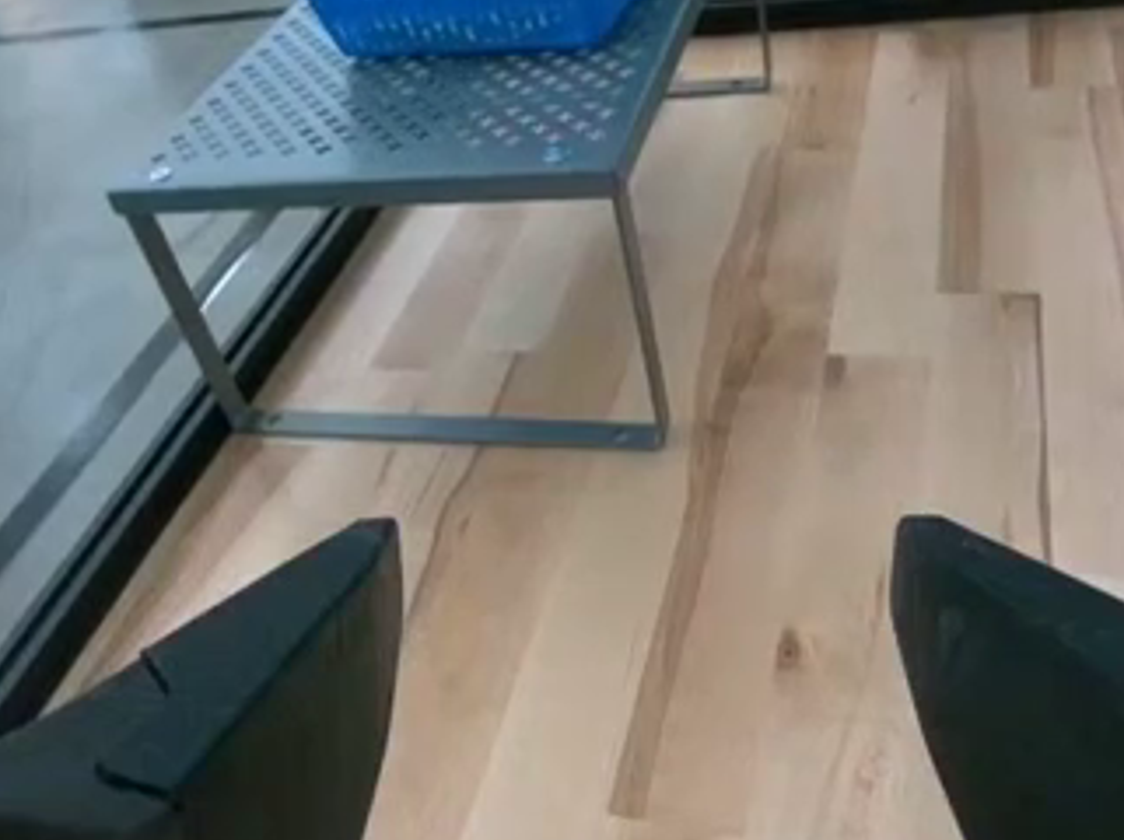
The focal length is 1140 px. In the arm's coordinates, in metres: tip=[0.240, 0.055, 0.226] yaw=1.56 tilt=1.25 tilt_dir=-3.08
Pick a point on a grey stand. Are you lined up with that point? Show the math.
Grey stand: pixel (320, 127)
Where the gripper would land if lowered straight down: below the image
Error right in the image ≈ -0.133 m
Error up in the image ≈ 0.344 m
Image right, in the arm's axes = (cos(yaw), sin(yaw)) = (cos(1.56), sin(1.56)) = (0.011, 1.000)
Image up, in the arm's axes = (-sin(yaw), cos(yaw)) = (-1.000, 0.011)
Move = error right × image right + error up × image up = -0.133 × (0.011, 1.000) + 0.344 × (-1.000, 0.011) = (-0.345, -0.129) m
New position = tip + move = (0.240, 0.055) + (-0.345, -0.129) = (-0.105, -0.074) m
Length of the move = √((-0.345)² + (-0.129)²) = 0.368 m
Lined up (within 0.02 m)? 0.368 ≥ 0.02, so no
